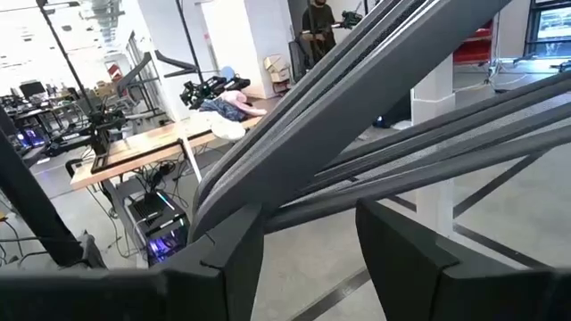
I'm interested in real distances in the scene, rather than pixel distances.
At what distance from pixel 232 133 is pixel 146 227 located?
788 millimetres

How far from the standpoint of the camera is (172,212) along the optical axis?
167.3 cm

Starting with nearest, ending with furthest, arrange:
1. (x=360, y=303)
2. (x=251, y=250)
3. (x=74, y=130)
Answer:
(x=251, y=250) → (x=360, y=303) → (x=74, y=130)

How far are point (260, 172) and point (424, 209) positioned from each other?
0.241 m

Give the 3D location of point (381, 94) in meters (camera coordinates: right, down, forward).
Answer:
(0.035, -0.026, 0.109)

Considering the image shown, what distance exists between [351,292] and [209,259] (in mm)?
1644

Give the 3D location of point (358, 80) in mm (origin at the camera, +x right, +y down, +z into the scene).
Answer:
(26, -30, 107)

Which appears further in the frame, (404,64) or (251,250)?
(404,64)

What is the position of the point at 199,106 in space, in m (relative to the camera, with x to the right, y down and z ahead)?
(-0.664, -0.425, 2.169)

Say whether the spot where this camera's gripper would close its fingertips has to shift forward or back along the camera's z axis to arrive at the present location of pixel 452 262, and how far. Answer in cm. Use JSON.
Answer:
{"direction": "back", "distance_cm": 4.9}

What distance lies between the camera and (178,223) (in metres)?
1.609

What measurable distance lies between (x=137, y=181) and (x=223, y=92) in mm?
950

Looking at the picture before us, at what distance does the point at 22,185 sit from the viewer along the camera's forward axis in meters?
0.493

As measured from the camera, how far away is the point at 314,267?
5.710 ft

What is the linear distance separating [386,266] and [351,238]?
191.6 cm

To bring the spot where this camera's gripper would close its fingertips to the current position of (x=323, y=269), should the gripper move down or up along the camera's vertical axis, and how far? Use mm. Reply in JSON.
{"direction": "down", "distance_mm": 611}

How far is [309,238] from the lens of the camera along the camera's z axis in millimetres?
1993

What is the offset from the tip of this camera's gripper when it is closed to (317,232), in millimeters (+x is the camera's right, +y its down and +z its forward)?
(197, 468, 1924)

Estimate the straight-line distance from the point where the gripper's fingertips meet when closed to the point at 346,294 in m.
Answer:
1.584

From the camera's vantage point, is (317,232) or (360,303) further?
(317,232)

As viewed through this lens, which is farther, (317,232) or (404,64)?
(317,232)

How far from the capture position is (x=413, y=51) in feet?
0.355

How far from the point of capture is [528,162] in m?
2.209

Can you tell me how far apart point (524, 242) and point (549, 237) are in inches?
5.29

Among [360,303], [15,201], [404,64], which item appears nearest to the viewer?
[404,64]

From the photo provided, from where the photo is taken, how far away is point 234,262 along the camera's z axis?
0.064 metres

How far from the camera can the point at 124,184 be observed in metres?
2.131
